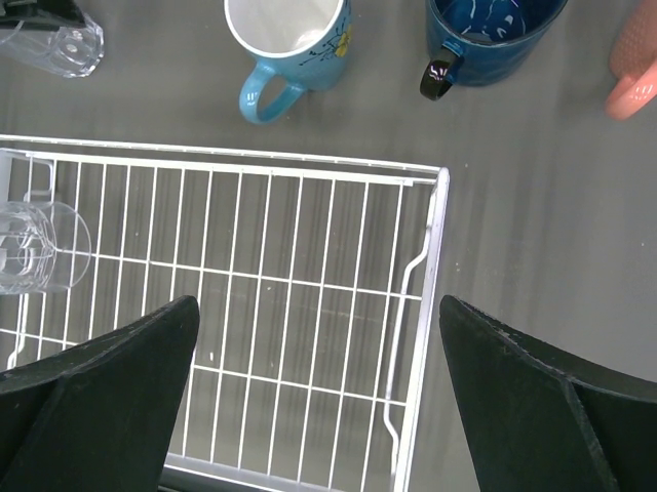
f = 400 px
[request] Held up as a printed transparency and seen from its reverse side, which side of the salmon-pink mug @ x=632, y=62 would the dark blue mug @ x=482, y=55 be on, left or right?
1. right 2. left
[reply] 1. right
[request] If someone said the salmon-pink mug @ x=632, y=62 is to the right of the dark blue mug @ x=482, y=55 in this photo, would they be right?
1. yes 2. no
[reply] 1. yes
